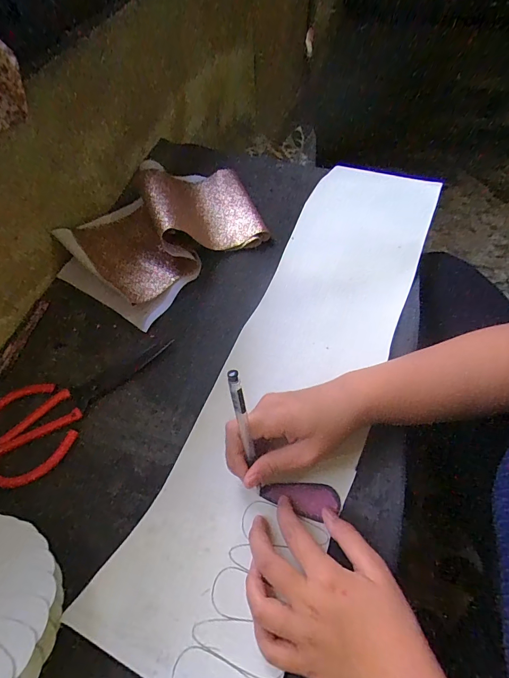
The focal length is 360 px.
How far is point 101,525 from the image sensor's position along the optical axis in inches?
12.46

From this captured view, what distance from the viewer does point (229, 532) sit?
31.0 cm

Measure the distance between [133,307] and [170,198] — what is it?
6.03 inches

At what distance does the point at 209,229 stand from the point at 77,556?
0.39 m

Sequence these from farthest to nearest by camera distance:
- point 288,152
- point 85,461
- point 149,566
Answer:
point 288,152 → point 85,461 → point 149,566

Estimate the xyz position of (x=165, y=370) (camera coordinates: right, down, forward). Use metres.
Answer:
(-0.098, 0.035, 0.399)

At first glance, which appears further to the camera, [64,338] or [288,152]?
[288,152]

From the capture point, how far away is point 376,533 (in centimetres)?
30.3

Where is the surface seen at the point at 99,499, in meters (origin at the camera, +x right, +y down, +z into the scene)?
(-0.141, 0.146, 0.330)

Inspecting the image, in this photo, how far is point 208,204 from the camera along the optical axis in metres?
0.52

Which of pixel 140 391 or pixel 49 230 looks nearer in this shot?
pixel 140 391

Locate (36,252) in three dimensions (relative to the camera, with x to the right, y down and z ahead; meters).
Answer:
(-0.261, -0.104, 0.435)

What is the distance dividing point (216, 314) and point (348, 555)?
0.923 ft

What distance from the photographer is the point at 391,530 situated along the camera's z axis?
302 mm

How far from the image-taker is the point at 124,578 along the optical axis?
285 mm

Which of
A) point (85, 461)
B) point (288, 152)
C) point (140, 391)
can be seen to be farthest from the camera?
point (288, 152)

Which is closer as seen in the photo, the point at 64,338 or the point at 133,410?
the point at 133,410

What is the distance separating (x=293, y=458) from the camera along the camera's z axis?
294mm

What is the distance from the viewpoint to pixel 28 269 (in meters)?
0.43

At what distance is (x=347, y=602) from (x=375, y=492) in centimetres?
9.7

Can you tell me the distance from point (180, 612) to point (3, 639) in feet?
0.38

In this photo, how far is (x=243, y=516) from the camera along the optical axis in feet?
1.04

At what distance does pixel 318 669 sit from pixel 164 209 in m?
0.46
